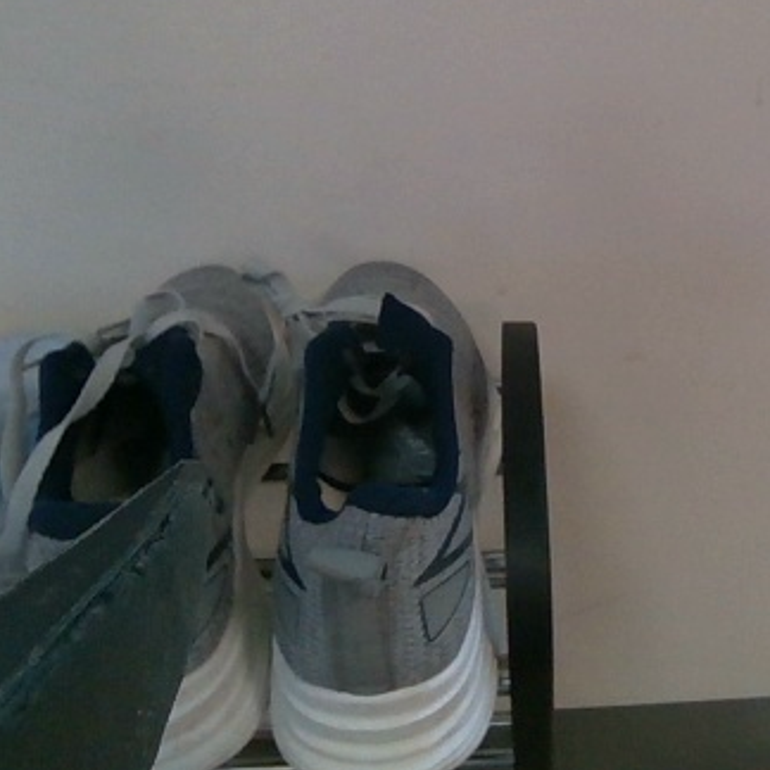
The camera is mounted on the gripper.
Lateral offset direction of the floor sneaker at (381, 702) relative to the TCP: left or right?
Left

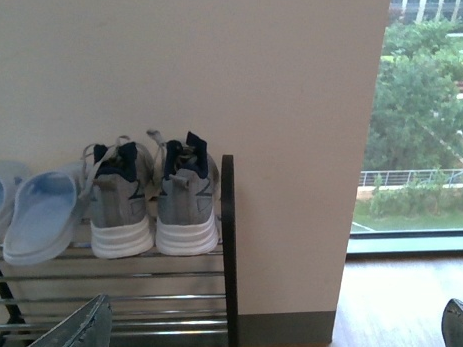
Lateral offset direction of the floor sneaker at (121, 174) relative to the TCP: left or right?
Left

